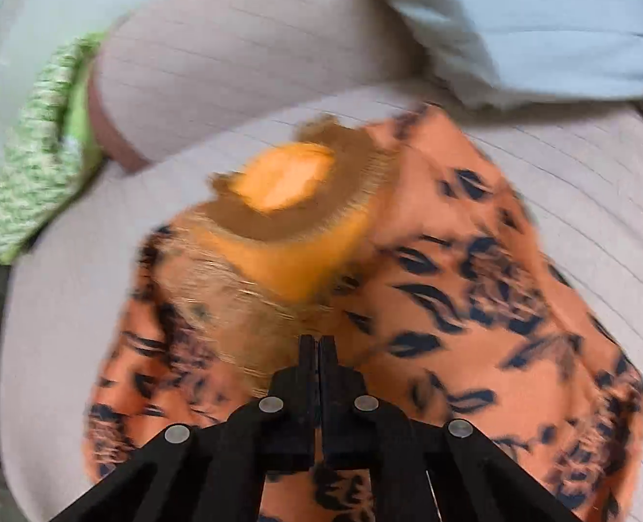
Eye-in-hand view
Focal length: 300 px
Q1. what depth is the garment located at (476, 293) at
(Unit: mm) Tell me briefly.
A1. From the viewpoint of this photo, the garment located at (476, 293) is 130 millimeters away.

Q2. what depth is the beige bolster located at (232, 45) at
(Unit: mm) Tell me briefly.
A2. From the viewpoint of this photo, the beige bolster located at (232, 45) is 253 millimeters away.

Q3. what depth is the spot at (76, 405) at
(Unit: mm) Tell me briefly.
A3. From the viewpoint of this photo, the spot at (76, 405) is 236 millimeters away.

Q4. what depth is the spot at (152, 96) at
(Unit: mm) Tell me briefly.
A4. From the viewpoint of this photo, the spot at (152, 96) is 295 millimeters away.

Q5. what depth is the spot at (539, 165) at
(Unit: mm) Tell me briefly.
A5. From the viewpoint of this photo, the spot at (539, 165) is 184 millimeters away.

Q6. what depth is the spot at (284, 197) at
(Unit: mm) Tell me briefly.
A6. From the viewpoint of this photo, the spot at (284, 197) is 210 millimeters away.

